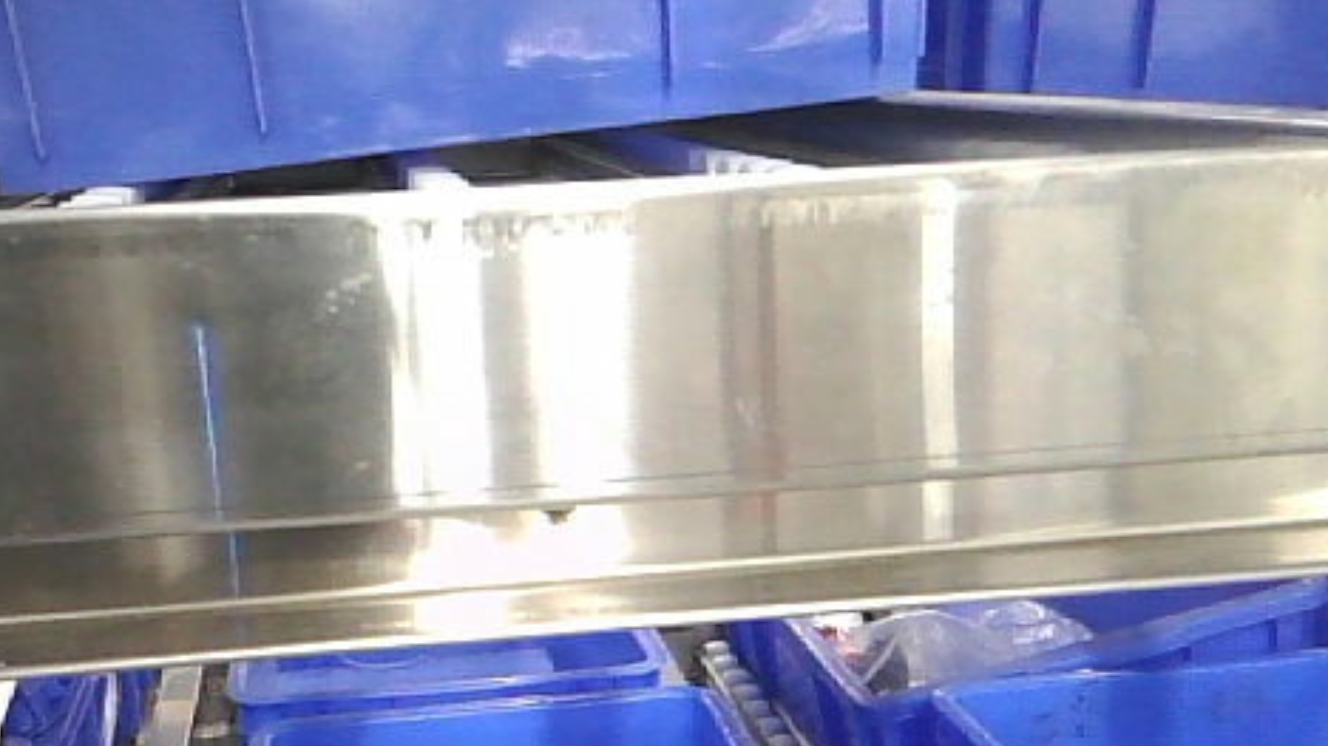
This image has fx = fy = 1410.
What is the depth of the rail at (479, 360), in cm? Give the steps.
Physical span ≈ 9.5 cm
Opposite edges: (468, 200), (500, 630)
Span in the image = √((500 − 468)² + (630 − 200)²) = 431 px
Depth = focal length × physical span / span in the image = 1410 × 9.5 / 431 = 31.1 cm
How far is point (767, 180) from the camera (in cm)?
28.2
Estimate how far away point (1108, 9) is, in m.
0.802
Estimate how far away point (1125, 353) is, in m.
0.306
